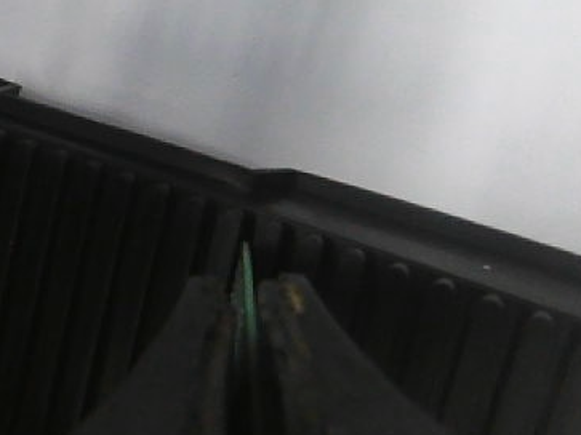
Point to the black slotted rack. Don't guess: give not visible if it isn't shown.
[431, 301]
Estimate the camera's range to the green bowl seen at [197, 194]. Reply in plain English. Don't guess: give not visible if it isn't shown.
not visible
How far off is point [141, 154] from whoever took this picture? Reply in plain English.
From where the picture was taken, point [141, 154] is about 19.7 cm away.
